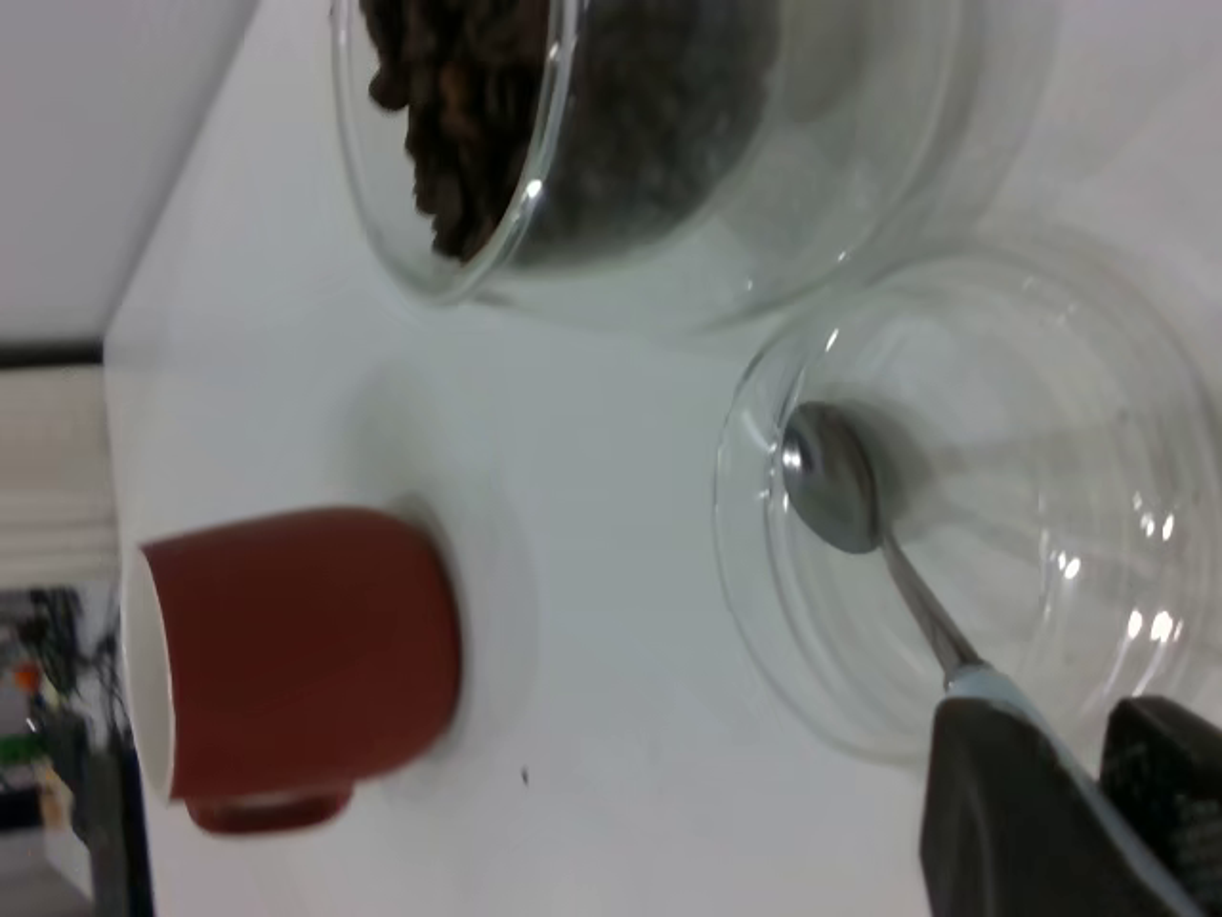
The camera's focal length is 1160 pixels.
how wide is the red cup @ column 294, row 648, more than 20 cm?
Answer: No.
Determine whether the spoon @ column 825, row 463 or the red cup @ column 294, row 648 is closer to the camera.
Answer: The spoon.
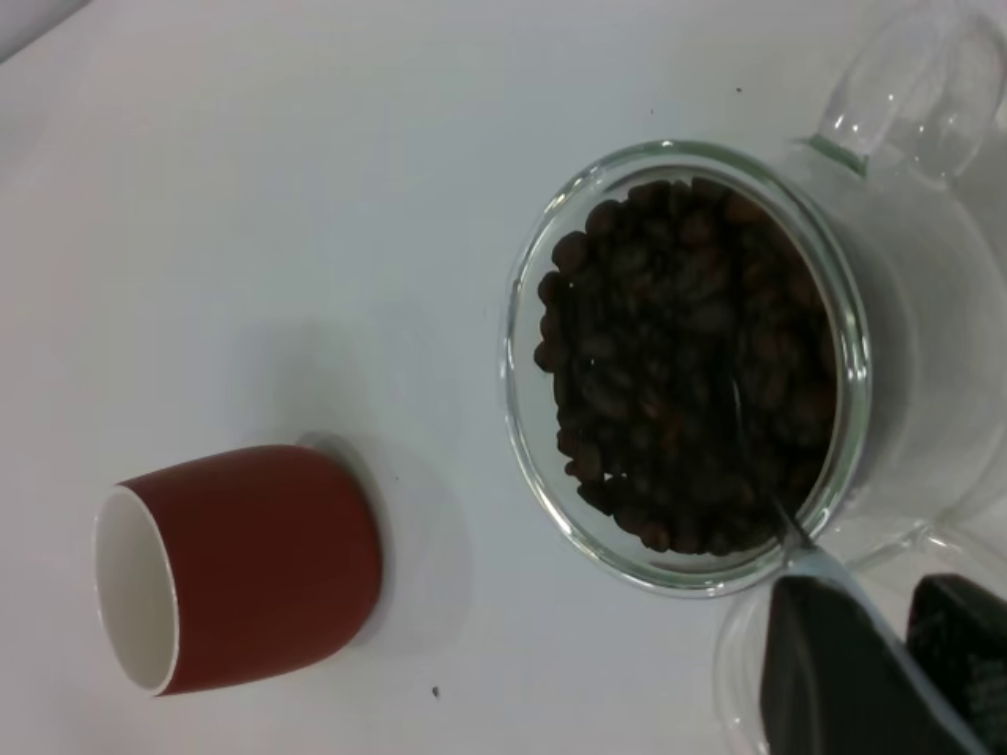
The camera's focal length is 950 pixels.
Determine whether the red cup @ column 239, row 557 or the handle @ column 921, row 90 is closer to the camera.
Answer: The handle.
